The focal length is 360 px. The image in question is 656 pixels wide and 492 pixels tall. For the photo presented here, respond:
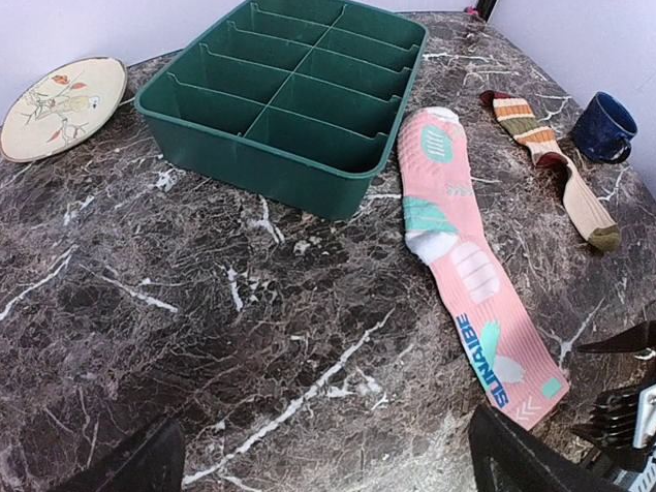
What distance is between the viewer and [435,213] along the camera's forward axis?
1.124 ft

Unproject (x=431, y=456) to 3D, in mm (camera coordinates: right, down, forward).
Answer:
(85, 172, 247)

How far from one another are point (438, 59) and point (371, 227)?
1.174ft

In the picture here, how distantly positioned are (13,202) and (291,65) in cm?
37.2

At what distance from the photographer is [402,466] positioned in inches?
9.50

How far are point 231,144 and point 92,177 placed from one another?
0.191 m

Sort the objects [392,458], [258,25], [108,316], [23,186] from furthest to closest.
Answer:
[258,25]
[23,186]
[108,316]
[392,458]

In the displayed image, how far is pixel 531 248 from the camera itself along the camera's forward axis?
1.158 ft

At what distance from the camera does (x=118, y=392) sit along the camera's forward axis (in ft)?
0.782

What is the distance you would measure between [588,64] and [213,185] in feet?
2.457

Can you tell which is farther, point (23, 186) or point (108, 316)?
point (23, 186)

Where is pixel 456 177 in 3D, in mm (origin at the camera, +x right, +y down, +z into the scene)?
(145, -77, 377)

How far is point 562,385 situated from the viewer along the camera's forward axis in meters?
0.268

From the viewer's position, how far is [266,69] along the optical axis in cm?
33.5

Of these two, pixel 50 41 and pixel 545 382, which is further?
pixel 50 41

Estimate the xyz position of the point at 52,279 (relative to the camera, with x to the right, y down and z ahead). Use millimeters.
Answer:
(-267, 32, 270)

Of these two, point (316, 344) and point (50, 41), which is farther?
point (50, 41)

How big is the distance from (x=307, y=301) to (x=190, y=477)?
176 mm

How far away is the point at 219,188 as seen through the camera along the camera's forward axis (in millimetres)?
338

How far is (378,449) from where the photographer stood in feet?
0.809

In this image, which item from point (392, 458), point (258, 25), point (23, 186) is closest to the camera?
point (392, 458)

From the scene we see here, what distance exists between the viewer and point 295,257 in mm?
315

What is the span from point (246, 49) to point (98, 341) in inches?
14.08
